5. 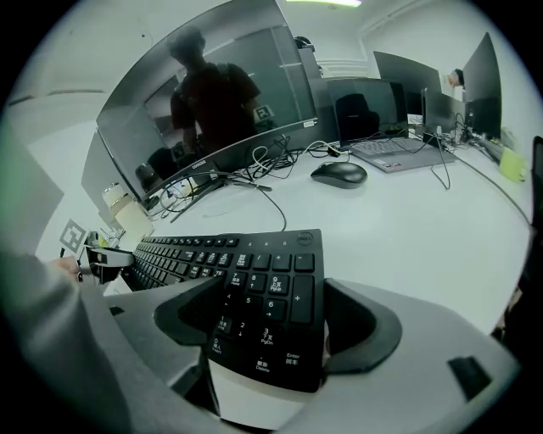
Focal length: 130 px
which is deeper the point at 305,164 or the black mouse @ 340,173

the point at 305,164

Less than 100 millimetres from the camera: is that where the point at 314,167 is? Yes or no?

no

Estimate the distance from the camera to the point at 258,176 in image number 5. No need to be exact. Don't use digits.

three hundred seventy-seven millimetres

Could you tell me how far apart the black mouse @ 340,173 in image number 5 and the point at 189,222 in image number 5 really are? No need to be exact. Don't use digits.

three hundred fifty-eight millimetres

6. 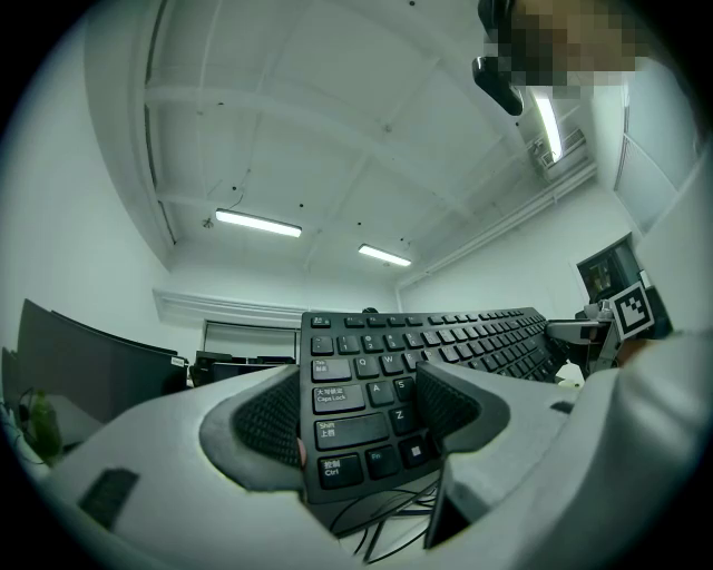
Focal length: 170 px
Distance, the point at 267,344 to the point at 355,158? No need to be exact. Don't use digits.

three thousand five hundred ninety-one millimetres

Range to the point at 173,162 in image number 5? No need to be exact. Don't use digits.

two hundred ninety-two millimetres

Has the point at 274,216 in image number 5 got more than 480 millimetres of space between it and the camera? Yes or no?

no

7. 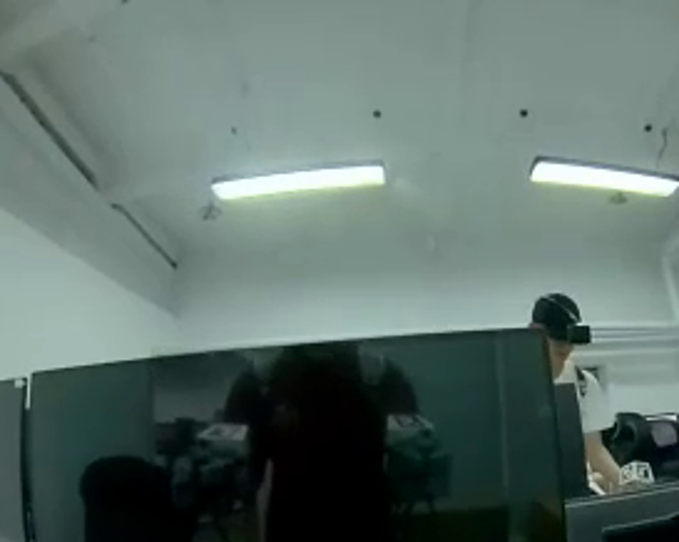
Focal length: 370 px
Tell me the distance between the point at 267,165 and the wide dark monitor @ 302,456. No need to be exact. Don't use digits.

three thousand two hundred thirty-six millimetres

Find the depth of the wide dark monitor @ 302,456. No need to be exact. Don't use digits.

three hundred twenty-six millimetres

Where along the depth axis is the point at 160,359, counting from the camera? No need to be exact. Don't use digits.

four hundred millimetres

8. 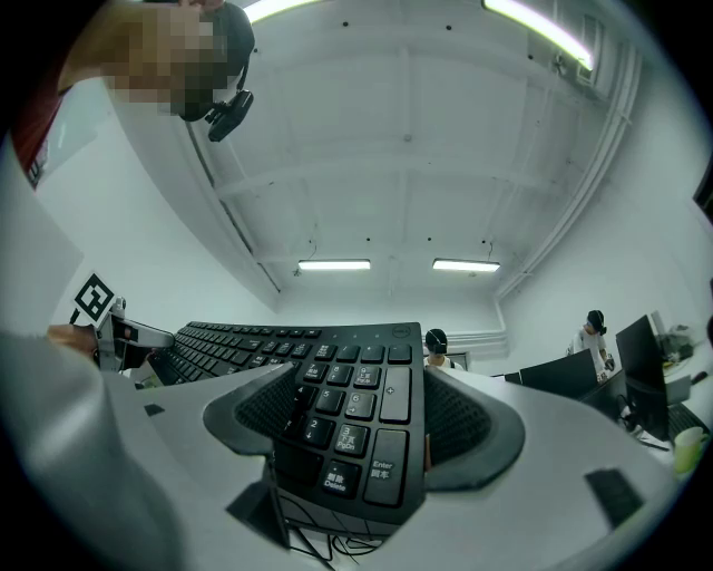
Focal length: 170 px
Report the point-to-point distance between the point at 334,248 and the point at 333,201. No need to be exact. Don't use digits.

nine hundred seventy-six millimetres

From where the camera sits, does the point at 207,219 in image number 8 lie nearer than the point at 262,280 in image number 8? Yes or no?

yes

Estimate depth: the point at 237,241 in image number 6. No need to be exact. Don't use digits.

two thousand eight hundred ninety-two millimetres

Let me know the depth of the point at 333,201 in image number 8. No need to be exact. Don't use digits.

two thousand four hundred seventeen millimetres

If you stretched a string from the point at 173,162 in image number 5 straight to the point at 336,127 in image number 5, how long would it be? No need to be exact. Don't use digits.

five hundred fifty-nine millimetres

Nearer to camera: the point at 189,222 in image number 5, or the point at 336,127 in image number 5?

the point at 189,222 in image number 5

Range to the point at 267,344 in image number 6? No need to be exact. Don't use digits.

three thousand forty-six millimetres

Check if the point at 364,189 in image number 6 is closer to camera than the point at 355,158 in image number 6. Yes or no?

no

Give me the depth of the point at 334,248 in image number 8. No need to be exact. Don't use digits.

three thousand two hundred four millimetres

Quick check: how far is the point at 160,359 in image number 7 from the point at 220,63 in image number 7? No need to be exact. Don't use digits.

two thousand seven hundred twenty-two millimetres

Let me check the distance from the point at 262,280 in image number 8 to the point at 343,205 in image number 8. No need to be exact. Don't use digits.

two thousand five hundred forty-three millimetres

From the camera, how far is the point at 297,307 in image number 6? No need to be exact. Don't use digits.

three thousand one hundred ninety-five millimetres

